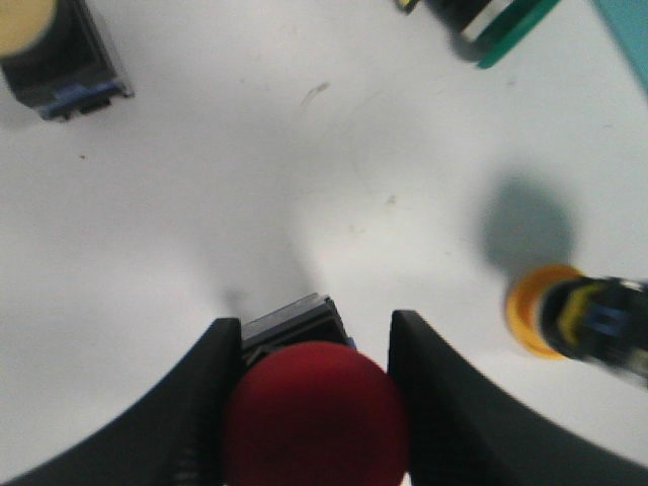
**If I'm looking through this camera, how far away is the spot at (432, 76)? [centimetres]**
20.5 centimetres

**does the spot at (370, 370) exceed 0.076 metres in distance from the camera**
yep

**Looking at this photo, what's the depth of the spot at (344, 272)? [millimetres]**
205 millimetres

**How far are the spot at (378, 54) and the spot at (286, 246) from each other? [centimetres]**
8.6 centimetres

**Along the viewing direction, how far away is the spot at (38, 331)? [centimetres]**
19.1 centimetres

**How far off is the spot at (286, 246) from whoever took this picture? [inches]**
8.0 inches

